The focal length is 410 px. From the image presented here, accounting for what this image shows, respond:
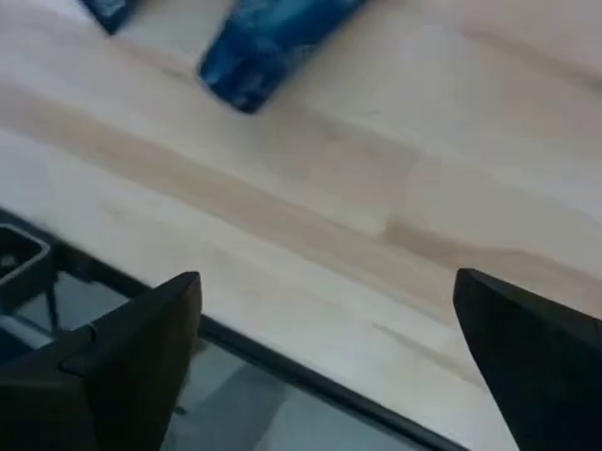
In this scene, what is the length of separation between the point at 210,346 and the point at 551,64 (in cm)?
22.7

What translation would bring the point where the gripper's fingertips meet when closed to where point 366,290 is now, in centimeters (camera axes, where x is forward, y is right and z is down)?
(8.5, 2.1, 1.3)

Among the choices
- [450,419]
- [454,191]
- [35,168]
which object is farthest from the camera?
[35,168]

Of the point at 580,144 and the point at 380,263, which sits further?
the point at 380,263

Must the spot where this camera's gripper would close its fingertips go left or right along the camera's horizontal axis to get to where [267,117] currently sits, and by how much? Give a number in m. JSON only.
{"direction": "left", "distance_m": 0.024}

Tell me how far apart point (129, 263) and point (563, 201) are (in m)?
0.227

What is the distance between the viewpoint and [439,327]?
18.9 cm

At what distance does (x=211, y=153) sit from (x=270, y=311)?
0.297 ft

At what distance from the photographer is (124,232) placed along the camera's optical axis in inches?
9.44

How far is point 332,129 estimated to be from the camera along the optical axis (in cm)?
16.5

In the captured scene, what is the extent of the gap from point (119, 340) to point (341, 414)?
20.3 centimetres

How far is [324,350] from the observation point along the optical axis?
222 millimetres

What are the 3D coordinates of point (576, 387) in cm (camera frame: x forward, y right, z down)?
(6.8, 4.6, 2.7)

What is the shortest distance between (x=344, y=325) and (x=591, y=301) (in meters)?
0.106

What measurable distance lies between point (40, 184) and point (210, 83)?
0.550 feet

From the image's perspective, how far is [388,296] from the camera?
0.628 ft

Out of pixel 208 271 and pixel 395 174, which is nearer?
pixel 395 174

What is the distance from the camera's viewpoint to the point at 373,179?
0.168 m

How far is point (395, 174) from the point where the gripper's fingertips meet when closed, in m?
0.072

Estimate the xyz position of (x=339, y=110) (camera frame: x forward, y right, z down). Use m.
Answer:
(0.161, 0.015, -0.045)

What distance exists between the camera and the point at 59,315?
299 millimetres

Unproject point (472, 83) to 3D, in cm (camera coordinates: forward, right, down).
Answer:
(13.9, 5.8, -4.9)

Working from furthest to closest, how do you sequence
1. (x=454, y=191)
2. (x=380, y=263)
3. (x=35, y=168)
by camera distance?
(x=35, y=168) → (x=380, y=263) → (x=454, y=191)

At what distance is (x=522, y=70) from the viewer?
0.132 m

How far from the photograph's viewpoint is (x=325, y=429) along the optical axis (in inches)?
9.94

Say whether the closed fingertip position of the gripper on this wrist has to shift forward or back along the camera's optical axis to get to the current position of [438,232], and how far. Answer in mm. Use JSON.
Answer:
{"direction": "forward", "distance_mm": 59}
